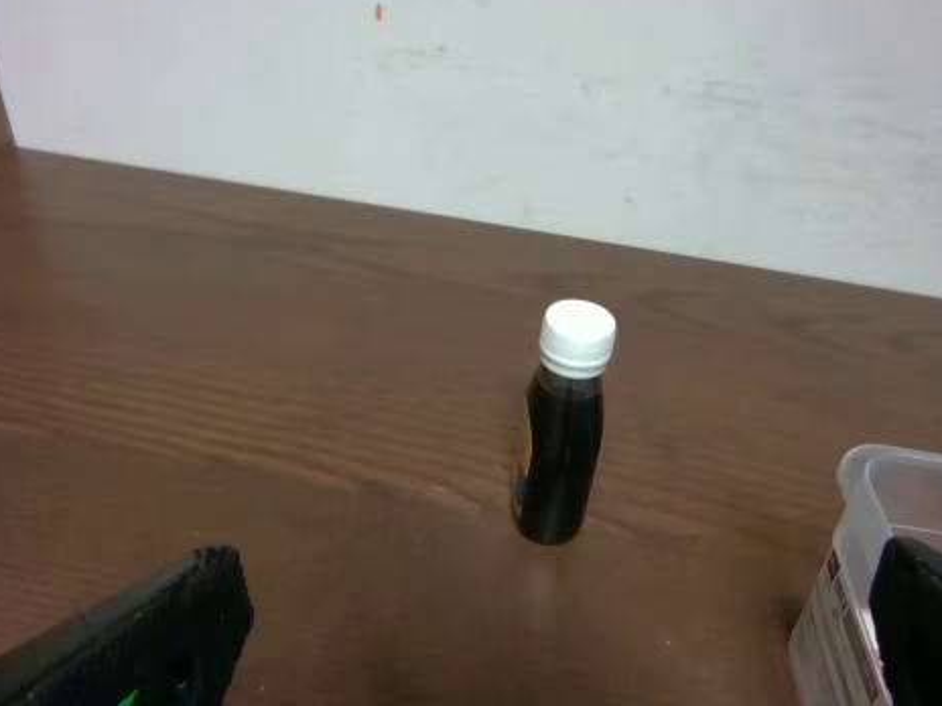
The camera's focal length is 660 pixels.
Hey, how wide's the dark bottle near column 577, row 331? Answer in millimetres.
I'd put it at 32 millimetres.

